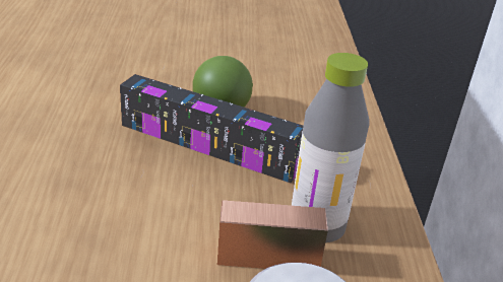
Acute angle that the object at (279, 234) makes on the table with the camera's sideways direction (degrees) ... 1°
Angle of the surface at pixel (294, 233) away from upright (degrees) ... 0°
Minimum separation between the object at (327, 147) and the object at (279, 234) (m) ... 0.01 m
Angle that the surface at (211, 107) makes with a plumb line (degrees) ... 89°
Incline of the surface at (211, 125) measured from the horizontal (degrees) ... 90°
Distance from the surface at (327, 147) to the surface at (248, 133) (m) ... 0.13 m
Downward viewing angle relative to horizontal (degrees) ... 34°
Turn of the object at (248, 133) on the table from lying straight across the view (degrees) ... 25°
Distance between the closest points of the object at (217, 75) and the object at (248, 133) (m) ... 0.02 m
